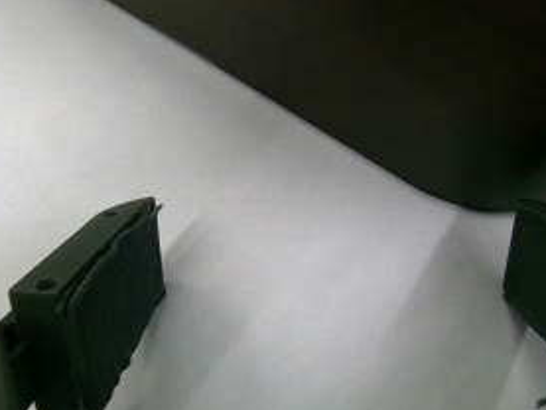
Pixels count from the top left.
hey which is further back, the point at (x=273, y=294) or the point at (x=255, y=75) The point at (x=255, y=75)
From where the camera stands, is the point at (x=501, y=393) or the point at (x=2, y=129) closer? The point at (x=501, y=393)
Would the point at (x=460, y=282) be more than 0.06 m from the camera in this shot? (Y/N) Y
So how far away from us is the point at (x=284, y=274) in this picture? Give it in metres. 0.10 m
